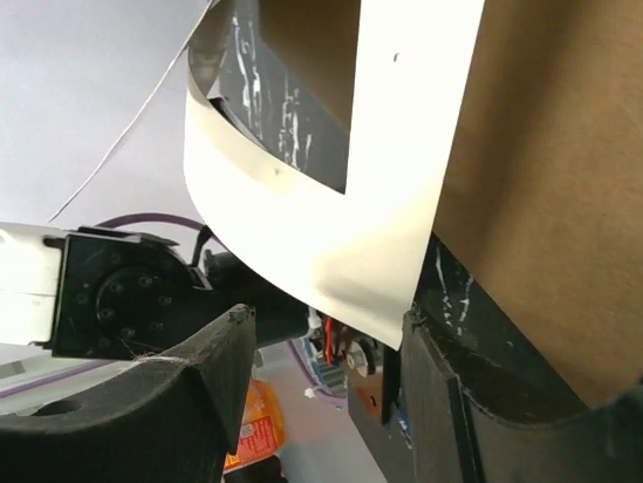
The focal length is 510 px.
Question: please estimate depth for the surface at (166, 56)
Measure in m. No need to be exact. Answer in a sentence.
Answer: Seen from the camera, the surface at (166, 56) lies at a depth of 0.52 m.

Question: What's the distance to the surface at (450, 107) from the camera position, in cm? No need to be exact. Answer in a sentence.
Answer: The surface at (450, 107) appears at a camera distance of 12 cm.

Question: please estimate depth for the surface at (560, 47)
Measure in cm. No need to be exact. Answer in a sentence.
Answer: From where the picture was taken, the surface at (560, 47) is about 11 cm away.

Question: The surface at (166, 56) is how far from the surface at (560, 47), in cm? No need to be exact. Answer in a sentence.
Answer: The surface at (560, 47) and the surface at (166, 56) sit about 48 cm from each other.

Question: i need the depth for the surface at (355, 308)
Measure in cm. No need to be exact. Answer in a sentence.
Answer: The surface at (355, 308) has a depth from the camera of 16 cm.

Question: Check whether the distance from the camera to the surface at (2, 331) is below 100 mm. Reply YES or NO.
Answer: NO

